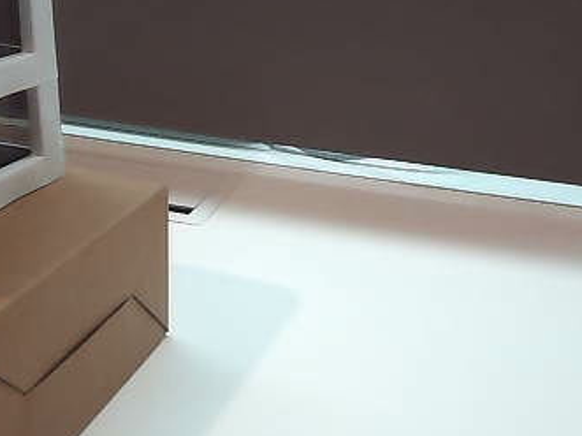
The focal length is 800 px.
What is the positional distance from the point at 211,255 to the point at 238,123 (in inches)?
7.72

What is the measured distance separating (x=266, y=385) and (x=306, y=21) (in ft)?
1.14

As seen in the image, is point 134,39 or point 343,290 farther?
point 134,39

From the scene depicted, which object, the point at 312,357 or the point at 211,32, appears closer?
the point at 312,357

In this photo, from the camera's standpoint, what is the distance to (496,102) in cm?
63.9

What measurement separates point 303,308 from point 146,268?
0.391ft

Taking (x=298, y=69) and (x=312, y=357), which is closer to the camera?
(x=312, y=357)

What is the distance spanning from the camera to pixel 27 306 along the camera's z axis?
0.992 feet

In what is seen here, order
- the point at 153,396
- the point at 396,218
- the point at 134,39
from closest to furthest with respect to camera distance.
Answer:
the point at 153,396, the point at 396,218, the point at 134,39

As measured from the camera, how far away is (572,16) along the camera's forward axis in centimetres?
60.0

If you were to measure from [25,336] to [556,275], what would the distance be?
379 mm

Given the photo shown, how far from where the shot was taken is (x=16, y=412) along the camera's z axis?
306 millimetres

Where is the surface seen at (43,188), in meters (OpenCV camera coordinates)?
(-0.122, -0.014, 0.394)

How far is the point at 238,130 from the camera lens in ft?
2.33

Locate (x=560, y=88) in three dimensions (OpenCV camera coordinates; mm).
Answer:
(204, -97, 622)

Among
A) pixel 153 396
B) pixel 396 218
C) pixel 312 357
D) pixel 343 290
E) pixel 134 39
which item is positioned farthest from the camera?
pixel 134 39

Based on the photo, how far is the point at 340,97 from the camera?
0.67m

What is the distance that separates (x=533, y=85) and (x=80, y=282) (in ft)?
1.37

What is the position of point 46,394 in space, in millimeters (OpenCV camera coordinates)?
(-102, 74, 327)

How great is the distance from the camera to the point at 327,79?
0.67 m

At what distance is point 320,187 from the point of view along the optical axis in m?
0.68

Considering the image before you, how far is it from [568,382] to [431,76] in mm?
295

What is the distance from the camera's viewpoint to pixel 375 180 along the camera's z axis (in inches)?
27.83
